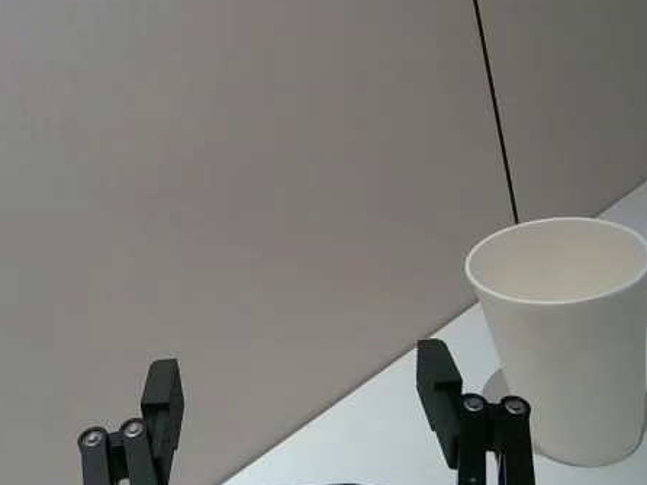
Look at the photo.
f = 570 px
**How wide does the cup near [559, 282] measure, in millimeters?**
~71 mm

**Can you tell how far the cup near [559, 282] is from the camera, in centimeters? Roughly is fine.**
~33 cm

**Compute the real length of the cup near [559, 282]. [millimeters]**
~128 mm

